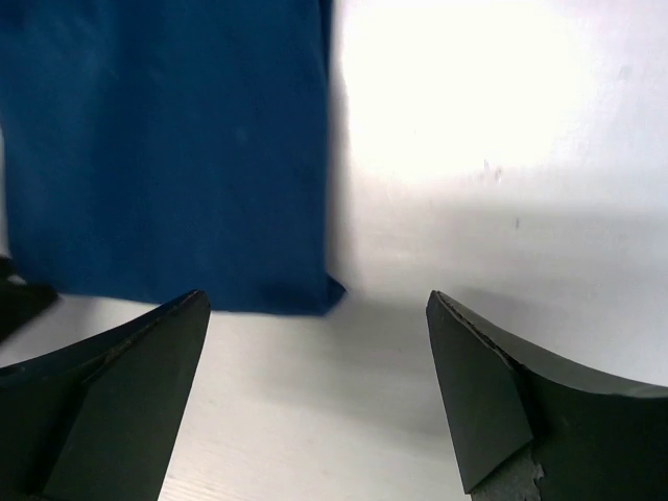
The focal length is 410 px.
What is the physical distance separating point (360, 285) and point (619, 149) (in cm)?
12.4

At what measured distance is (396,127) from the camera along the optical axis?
0.19 meters

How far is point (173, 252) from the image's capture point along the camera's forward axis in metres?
0.23

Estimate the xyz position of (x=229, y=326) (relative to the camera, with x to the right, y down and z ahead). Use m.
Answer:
(-0.061, 0.040, 0.235)

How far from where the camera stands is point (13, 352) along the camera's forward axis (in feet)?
0.97

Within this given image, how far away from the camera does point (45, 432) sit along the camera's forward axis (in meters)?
0.07

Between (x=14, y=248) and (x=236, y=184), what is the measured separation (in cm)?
17.6

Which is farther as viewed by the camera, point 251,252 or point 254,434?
point 254,434

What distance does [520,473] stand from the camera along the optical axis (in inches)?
3.09

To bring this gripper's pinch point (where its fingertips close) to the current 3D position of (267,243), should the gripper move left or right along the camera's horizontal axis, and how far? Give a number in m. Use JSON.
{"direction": "left", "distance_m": 0.028}

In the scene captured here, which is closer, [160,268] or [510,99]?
[510,99]

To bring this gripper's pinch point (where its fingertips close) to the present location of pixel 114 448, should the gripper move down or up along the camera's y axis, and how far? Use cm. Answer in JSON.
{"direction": "down", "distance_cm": 2.5}

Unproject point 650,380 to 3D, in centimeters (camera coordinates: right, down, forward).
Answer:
(13.6, 5.3, 17.4)

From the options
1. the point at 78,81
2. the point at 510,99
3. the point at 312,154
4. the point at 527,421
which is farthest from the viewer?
the point at 78,81

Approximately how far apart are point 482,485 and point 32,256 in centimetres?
29.4

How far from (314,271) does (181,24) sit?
140 millimetres

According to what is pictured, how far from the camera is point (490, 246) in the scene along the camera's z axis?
0.18 meters

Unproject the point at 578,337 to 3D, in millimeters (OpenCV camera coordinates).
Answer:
(108, 36, 179)

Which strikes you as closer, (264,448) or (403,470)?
(403,470)

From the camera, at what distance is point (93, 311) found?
266 millimetres

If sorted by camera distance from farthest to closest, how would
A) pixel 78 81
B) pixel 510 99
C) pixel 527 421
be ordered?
pixel 78 81
pixel 510 99
pixel 527 421

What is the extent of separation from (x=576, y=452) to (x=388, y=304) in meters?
0.14

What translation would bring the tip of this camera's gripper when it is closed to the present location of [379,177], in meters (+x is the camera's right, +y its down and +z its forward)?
(0.028, -0.054, 0.044)

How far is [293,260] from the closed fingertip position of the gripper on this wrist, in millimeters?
64

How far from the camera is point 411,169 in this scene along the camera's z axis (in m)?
0.19

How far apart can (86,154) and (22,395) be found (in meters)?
0.22

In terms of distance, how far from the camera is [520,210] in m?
0.18
